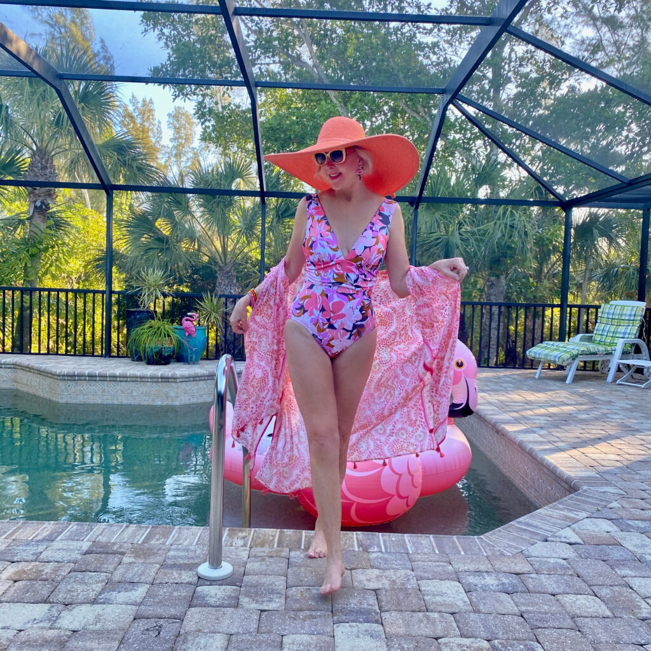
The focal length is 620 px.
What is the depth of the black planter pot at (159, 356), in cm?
717.2
